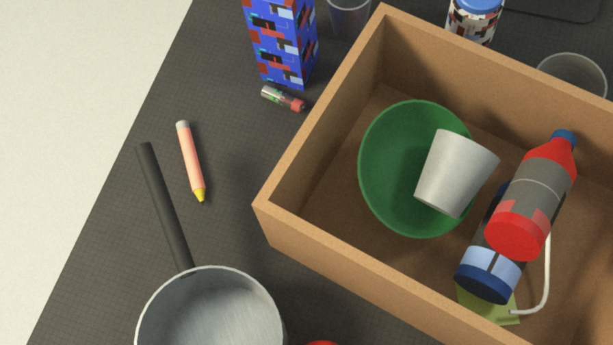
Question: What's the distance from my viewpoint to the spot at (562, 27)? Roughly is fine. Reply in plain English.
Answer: The camera is separated from the spot at (562, 27) by 0.96m.

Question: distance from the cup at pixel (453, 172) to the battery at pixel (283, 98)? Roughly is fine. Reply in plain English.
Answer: The real-world distance between the cup at pixel (453, 172) and the battery at pixel (283, 98) is approximately 0.29m.

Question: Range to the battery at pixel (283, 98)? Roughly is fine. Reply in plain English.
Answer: The battery at pixel (283, 98) has a depth from the camera of 0.93m.

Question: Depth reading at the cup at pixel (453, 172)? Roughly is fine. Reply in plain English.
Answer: From the viewpoint of this photo, the cup at pixel (453, 172) is 0.74m away.

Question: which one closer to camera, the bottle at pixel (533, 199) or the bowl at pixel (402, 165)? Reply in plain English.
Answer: Weighing the bottle at pixel (533, 199) against the bowl at pixel (402, 165) for camera distance, the nearer is the bottle.

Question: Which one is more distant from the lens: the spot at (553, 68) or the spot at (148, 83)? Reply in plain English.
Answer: Between the spot at (148, 83) and the spot at (553, 68), the one that lies farther from the camera is the spot at (148, 83).

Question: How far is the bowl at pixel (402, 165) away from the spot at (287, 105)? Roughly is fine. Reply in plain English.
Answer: A straight line from the bowl at pixel (402, 165) to the spot at (287, 105) would be 0.20m long.

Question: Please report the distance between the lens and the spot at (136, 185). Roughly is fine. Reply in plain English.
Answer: The depth of the spot at (136, 185) is 0.91m.

